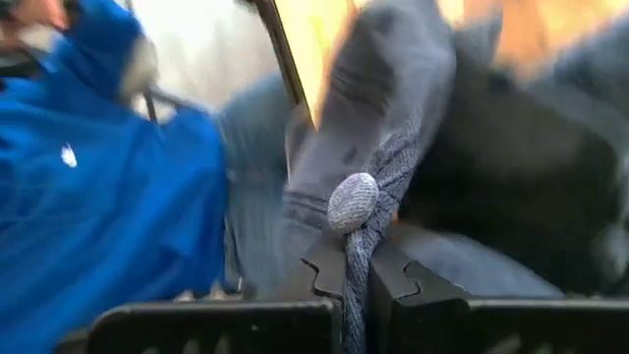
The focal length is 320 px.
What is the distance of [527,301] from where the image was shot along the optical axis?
0.118ft

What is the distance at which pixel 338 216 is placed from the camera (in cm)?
8.6

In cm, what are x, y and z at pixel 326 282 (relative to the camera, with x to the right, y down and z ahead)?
(0.1, 2.1, 6.4)

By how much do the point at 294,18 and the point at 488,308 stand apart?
1.402 feet

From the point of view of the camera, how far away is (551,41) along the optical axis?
0.839 ft

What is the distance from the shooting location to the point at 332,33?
37.0 centimetres

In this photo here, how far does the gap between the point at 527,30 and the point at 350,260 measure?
0.288 m

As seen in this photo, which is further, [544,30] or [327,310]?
[544,30]

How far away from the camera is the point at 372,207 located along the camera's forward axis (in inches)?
3.41

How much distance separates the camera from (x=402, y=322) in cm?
5.6

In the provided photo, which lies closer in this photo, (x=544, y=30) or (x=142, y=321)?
(x=142, y=321)

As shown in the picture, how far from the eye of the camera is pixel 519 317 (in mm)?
34

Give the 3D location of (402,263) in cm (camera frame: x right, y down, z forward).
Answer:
(1.9, 1.9, 7.3)

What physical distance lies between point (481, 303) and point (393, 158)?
0.064 m

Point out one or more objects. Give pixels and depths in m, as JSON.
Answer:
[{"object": "crown", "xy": [353, 201], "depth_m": 0.086}]

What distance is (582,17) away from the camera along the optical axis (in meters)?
0.246

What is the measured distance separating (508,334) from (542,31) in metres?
0.309

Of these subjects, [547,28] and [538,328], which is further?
[547,28]
